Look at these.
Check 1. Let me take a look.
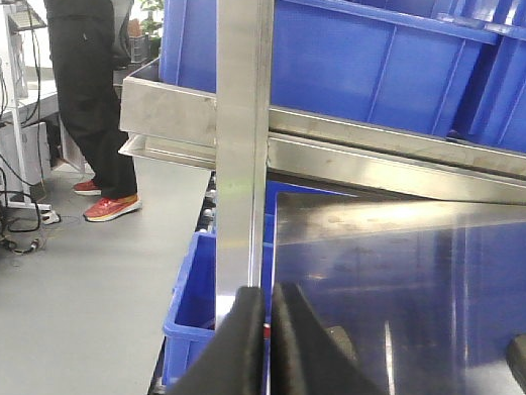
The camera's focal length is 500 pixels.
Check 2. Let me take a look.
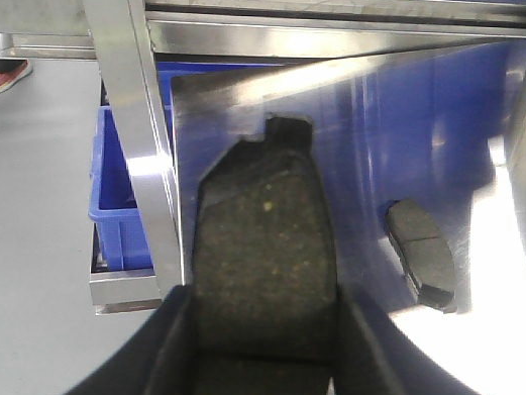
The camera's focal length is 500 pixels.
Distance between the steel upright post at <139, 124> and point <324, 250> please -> approximately 576mm
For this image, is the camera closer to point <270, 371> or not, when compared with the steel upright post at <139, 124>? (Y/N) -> Y
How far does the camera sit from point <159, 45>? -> approximately 597mm
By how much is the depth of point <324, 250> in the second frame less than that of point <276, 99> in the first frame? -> 632mm
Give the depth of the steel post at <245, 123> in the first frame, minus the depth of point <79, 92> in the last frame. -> -1631mm
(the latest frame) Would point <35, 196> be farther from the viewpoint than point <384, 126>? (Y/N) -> Y
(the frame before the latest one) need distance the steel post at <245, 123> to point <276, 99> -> approximately 154mm
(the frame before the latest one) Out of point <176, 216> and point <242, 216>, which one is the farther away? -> point <176, 216>
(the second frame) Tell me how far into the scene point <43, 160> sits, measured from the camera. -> approximately 1886mm
